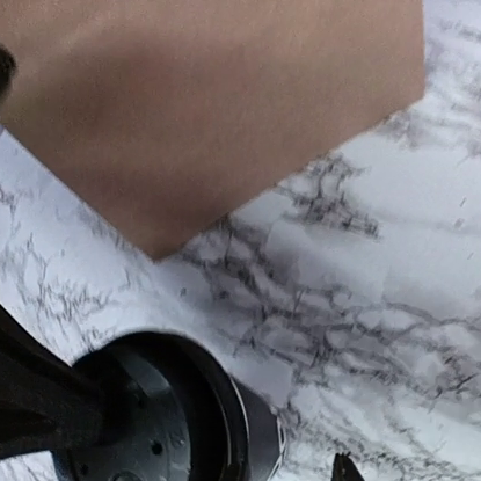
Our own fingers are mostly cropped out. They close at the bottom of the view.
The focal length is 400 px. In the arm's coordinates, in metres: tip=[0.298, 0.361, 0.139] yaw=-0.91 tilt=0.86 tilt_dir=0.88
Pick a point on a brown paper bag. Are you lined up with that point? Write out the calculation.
Brown paper bag: pixel (168, 109)
Going straight down, the gripper lands at: (348, 447)
Offset right in the picture ≈ -0.077 m
Offset up in the picture ≈ 0.181 m
Picture right, in the arm's axes = (cos(yaw), sin(yaw)) = (cos(-0.91), sin(-0.91)) = (0.614, -0.790)
Picture up, in the arm's axes = (-sin(yaw), cos(yaw)) = (0.790, 0.614)
Move = offset right · picture right + offset up · picture up = -0.077 · (0.614, -0.790) + 0.181 · (0.790, 0.614) = (0.096, 0.172) m
Goal = tip + move = (0.298, 0.361) + (0.096, 0.172) = (0.394, 0.533) m
Length of the move = √(0.096² + 0.172²) = 0.197 m
Lined up (within 0.02 m)? 0.197 ≥ 0.02, so no
